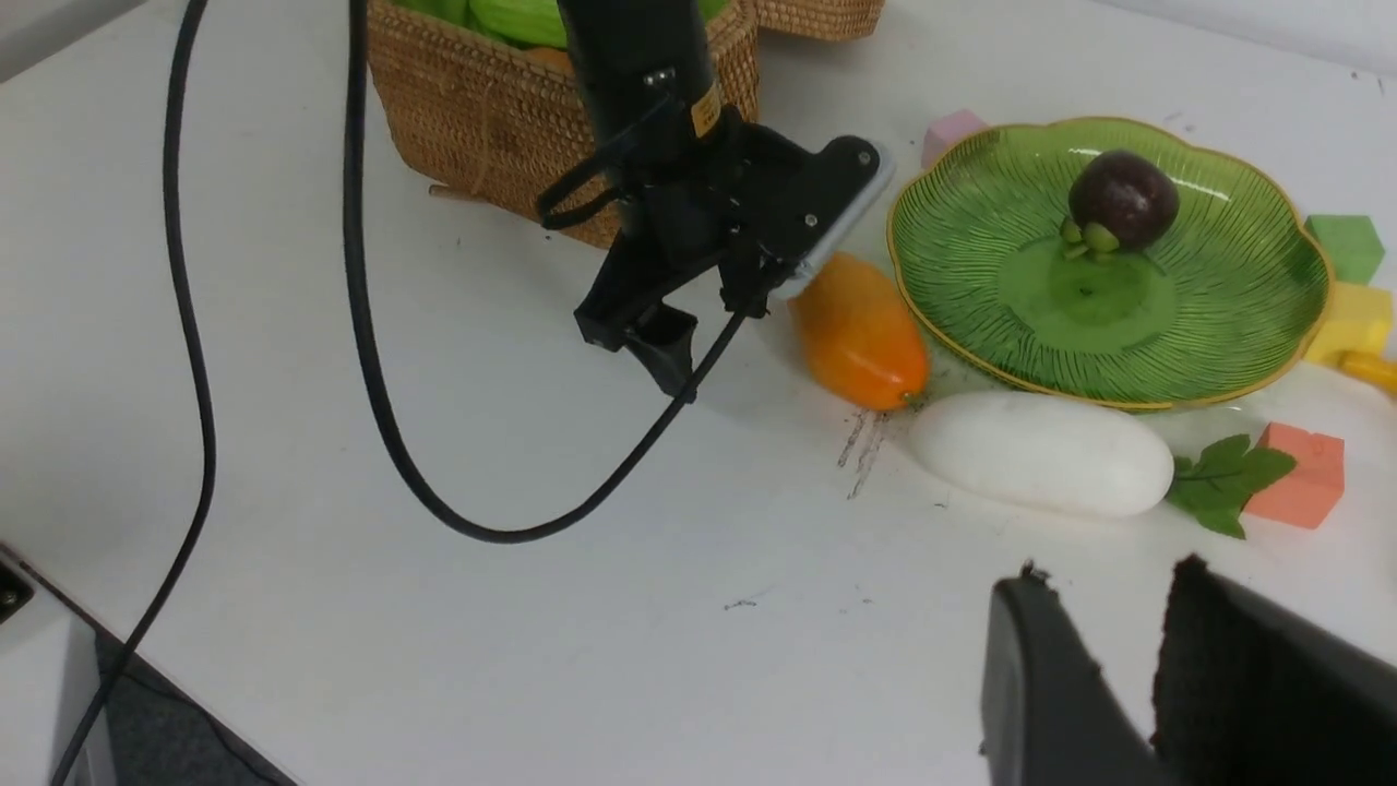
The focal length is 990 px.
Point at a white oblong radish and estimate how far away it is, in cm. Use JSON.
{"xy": [1040, 451], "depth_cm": 49.4}
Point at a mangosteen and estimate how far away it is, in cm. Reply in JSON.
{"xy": [1122, 198], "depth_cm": 58.8}
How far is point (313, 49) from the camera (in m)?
0.86
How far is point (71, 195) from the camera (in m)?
0.75
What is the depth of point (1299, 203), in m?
0.66
